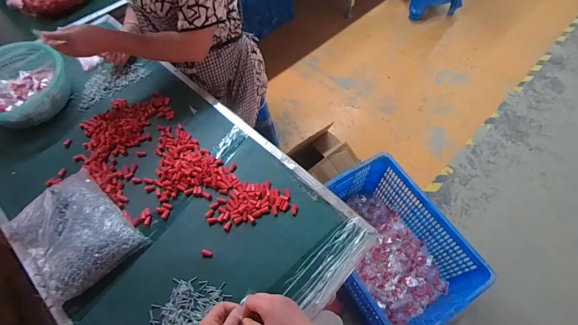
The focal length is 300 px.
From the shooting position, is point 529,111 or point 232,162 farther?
point 529,111

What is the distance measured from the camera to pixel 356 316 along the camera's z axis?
124.3cm

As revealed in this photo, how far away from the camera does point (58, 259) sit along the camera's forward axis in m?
0.65

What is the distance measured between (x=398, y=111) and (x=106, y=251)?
1.68 m

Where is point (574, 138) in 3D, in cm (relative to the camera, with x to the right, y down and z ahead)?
(162.5, -13.5, 170.0)

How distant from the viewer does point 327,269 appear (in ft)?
2.18

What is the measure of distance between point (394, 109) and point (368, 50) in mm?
526

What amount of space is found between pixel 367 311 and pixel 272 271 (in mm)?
696

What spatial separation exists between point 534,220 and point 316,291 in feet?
4.82

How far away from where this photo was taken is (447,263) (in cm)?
124.0

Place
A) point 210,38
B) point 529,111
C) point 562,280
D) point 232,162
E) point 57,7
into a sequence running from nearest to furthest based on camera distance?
point 232,162 → point 210,38 → point 57,7 → point 562,280 → point 529,111

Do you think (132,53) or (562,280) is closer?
(132,53)

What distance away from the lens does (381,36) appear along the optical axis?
7.156 feet

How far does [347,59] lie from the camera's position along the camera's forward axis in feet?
6.74

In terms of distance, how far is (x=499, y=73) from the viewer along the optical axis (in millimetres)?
1886

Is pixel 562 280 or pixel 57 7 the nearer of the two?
pixel 57 7

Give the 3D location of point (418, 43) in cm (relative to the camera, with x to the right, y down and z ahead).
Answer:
(91.7, -84.1, 212.7)

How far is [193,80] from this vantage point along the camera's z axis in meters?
1.03

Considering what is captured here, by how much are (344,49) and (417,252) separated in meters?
1.42

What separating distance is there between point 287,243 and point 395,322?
0.85 m

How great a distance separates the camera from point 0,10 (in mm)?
1367

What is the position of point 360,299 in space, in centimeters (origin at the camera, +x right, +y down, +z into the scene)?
(27.2, 52.1, 115.0)

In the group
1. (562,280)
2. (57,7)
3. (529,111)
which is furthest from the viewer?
(529,111)
